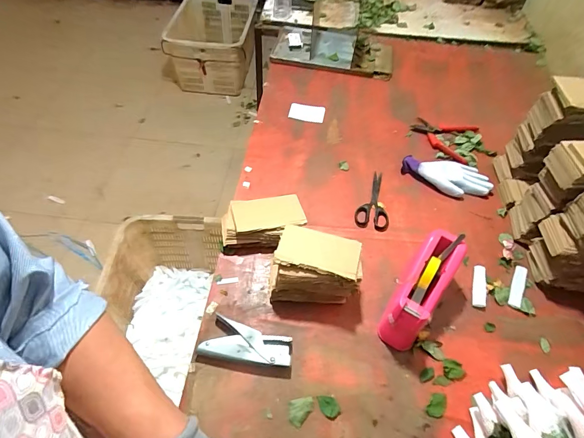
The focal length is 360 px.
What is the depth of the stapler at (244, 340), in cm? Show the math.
Edges: (198, 345), (291, 360)
Physical size parallel to the image plane ≈ 15.8 cm
Size in the image = sqrt((291 - 198)^2 + (360 - 345)^2) = 94 px
Depth = focal length * physical size / size in the image = 360 * 15.8 / 94 = 60.5 cm
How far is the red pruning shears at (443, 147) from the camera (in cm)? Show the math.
Edges: (411, 125), (468, 164)
Physical size parallel to the image plane ≈ 18.0 cm
Size in the image = sqrt((468 - 411)^2 + (164 - 125)^2) = 69 px
Depth = focal length * physical size / size in the image = 360 * 18.0 / 69 = 93.9 cm
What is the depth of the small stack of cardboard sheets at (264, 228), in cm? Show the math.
Edges: (221, 228), (307, 219)
Physical size parallel to the image plane ≈ 17.4 cm
Size in the image = sqrt((307 - 221)^2 + (228 - 219)^2) = 86 px
Depth = focal length * physical size / size in the image = 360 * 17.4 / 86 = 72.8 cm
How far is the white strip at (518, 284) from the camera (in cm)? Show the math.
Edges: (522, 266), (513, 307)
Physical size parallel to the image plane ≈ 8.1 cm
Size in the image = sqrt((522 - 513)^2 + (307 - 266)^2) = 42 px
Depth = focal length * physical size / size in the image = 360 * 8.1 / 42 = 69.4 cm
